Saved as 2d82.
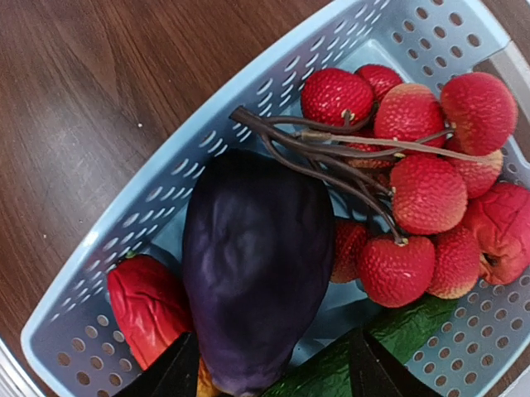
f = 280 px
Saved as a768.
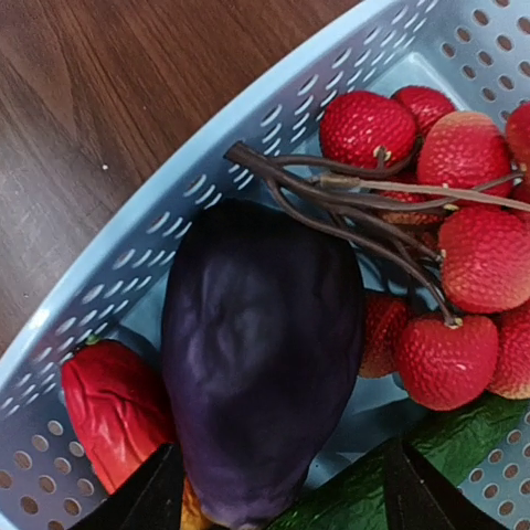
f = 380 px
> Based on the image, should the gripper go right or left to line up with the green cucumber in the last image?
Right.
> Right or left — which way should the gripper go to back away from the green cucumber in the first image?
Left.
